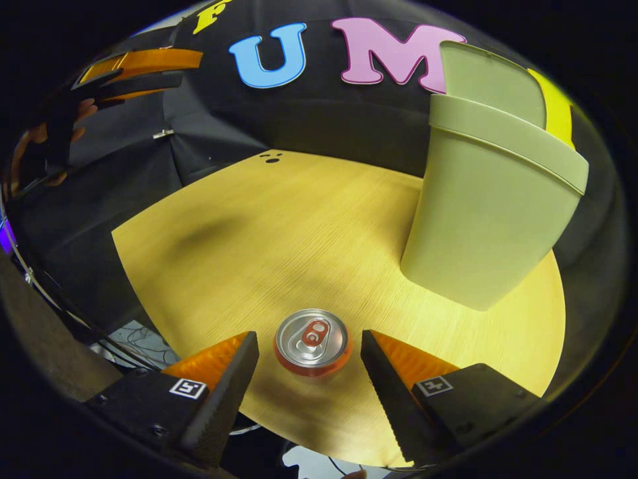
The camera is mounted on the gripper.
[request] How far is the bin at (490, 225) from where the picture was taken?
[reply] 13.0 centimeters
[request] How far is the surface at (359, 226) from where the picture was taken?
[reply] 31.2 centimeters
[request] How far is the surface at (409, 108) from where the picture was taken?
[reply] 33.6 centimeters
[request] How far is the surface at (174, 169) from where the picture was taken?
[reply] 61.7 centimeters
[request] How far is the surface at (304, 109) from where the picture was taken?
[reply] 46.5 centimeters
[request] How far is the surface at (262, 234) from where the picture was taken?
[reply] 30.1 centimeters
[request] Measure the straight-line distance from the bin at (490, 225) to the surface at (359, 226).
[reply] 19.8 centimeters
